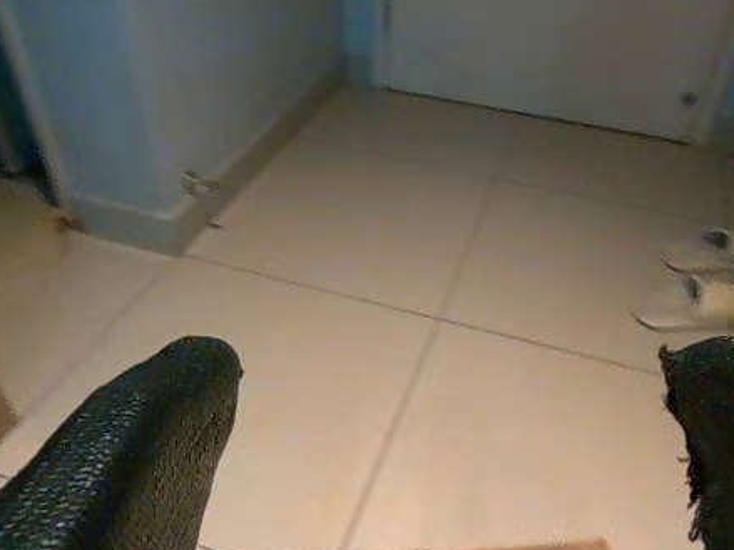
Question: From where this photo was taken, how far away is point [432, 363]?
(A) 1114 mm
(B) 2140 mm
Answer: (A) 1114 mm

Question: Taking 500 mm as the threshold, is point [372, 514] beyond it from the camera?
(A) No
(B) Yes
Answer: (B) Yes

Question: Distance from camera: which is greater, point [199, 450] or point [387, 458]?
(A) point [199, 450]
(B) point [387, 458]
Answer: (B) point [387, 458]

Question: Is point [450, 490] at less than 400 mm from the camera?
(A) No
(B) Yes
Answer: (A) No

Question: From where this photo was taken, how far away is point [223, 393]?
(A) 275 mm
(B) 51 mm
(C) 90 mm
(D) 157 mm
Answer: (C) 90 mm

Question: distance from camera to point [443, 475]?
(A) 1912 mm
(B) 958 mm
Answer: (B) 958 mm

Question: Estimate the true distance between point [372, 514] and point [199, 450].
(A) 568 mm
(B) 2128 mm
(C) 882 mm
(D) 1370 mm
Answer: (C) 882 mm

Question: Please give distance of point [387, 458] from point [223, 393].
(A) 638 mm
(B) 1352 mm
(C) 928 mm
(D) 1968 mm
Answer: (C) 928 mm

